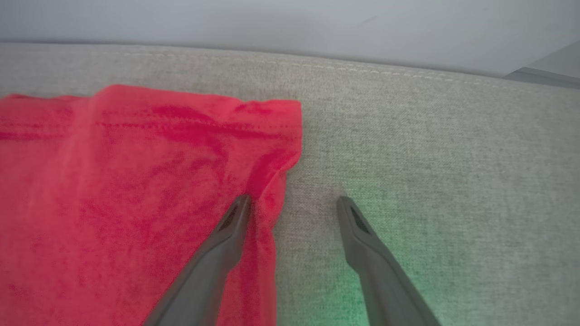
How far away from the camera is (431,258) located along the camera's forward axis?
12.0 cm

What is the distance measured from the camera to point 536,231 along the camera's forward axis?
5.14 inches

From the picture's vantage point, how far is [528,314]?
124 millimetres

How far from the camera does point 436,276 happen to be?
0.394 feet

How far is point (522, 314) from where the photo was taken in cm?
12.3

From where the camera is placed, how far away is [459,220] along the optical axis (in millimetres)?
119

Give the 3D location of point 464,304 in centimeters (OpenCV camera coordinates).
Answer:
(9.5, 7.7, 11.8)

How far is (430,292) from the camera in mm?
118

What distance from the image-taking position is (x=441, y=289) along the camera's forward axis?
119mm

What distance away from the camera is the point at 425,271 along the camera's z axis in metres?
0.120
